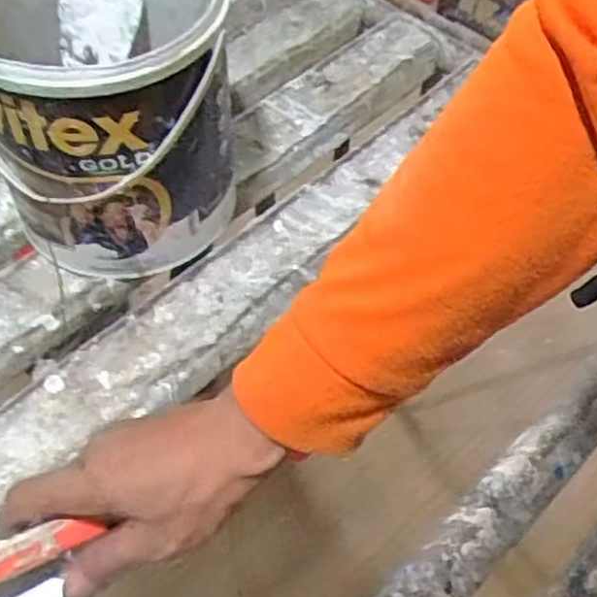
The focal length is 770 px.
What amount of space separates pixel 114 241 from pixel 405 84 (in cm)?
34.1

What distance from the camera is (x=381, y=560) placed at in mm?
2196

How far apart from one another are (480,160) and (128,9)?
0.375 metres

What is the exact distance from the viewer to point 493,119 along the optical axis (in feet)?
0.997

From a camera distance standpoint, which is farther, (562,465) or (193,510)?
(562,465)

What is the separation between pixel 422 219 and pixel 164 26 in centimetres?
35.5

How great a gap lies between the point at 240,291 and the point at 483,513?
0.773ft

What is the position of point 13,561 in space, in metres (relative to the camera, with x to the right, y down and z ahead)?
(-0.146, 0.134, 0.389)

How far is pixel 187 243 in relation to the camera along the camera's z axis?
58.5 cm

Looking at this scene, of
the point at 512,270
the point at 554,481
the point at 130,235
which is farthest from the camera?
the point at 130,235

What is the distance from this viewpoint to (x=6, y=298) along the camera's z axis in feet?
1.890

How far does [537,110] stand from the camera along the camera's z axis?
0.975 ft

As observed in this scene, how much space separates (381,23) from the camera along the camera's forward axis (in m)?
0.791

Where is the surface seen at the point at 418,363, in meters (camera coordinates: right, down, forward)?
(0.056, 0.030, 0.361)

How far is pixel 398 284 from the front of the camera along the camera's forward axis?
13.52 inches

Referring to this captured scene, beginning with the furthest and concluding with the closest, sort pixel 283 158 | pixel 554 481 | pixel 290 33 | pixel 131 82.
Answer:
pixel 290 33
pixel 283 158
pixel 554 481
pixel 131 82

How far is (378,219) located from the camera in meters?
0.353

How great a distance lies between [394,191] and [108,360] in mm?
286

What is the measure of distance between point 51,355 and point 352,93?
0.368 m

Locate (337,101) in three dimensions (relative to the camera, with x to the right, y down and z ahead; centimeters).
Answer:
(3.6, -18.4, 71.7)

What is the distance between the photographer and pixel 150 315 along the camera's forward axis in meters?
0.570

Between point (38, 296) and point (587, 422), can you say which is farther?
point (38, 296)
